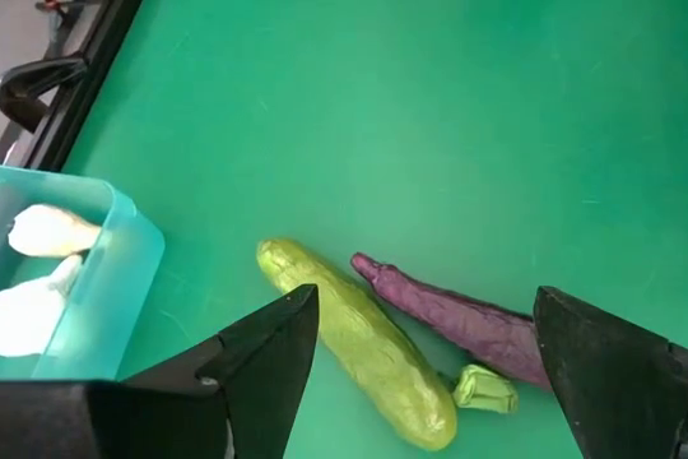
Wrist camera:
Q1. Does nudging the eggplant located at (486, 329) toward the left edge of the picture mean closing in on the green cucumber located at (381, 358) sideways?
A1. yes

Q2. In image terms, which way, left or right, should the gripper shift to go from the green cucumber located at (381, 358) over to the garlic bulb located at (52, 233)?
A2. left

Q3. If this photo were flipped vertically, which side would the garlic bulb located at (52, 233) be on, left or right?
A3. left

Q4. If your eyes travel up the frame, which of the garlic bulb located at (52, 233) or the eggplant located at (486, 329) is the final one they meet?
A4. the garlic bulb

